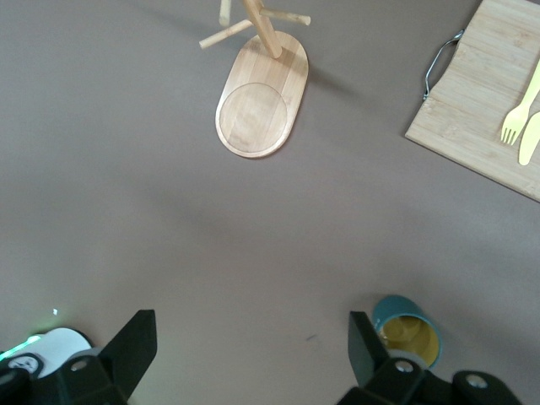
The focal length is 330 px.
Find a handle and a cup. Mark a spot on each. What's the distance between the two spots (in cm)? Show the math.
Handle: at (458, 35), depth ≈ 49.2 cm
Cup: at (403, 328), depth ≈ 49.5 cm
Offset across the image ≈ 45.3 cm
Depth offset = 49.5 - 49.2 = 0.3 cm
Straight-line distance = √(offset across the image² + depth offset²) = √(45.3² + 0.3²) = 45.3 cm
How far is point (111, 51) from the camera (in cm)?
63.7
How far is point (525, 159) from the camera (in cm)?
46.1
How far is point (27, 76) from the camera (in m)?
0.683
